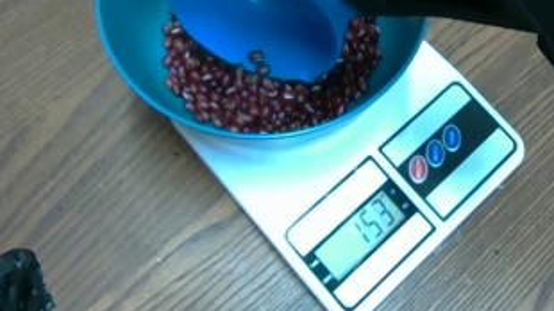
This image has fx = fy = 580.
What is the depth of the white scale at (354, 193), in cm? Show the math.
Physical size: about 15.2 cm
Opposite edges: (261, 230), (452, 66)
Size in the image = sqrt((452 - 261)^2 + (230 - 66)^2) = 252 px
Depth = focal length * physical size / size in the image = 580 * 15.2 / 252 = 35.0 cm
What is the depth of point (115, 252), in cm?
33.1
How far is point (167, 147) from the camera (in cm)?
35.9
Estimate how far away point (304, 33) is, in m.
0.28
